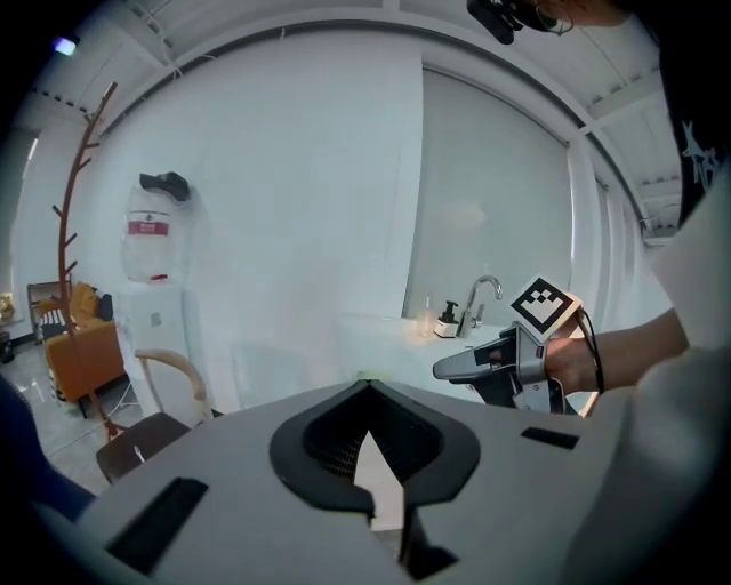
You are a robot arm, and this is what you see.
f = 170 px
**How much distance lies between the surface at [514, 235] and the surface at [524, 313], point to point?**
1061 mm.

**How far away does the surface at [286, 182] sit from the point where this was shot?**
613 mm.

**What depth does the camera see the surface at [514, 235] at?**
818 mm.

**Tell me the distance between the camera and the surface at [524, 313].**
144 mm.

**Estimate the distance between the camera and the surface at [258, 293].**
669 mm.

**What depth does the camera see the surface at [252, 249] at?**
645 mm.

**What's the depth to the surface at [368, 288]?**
672 mm.

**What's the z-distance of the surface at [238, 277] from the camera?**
658 mm.

